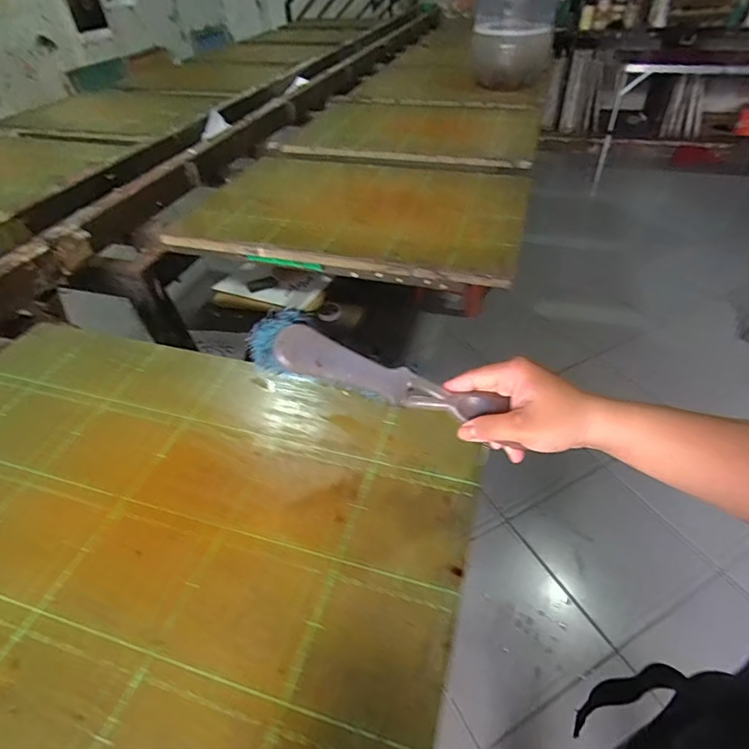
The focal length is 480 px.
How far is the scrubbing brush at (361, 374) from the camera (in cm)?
40.6
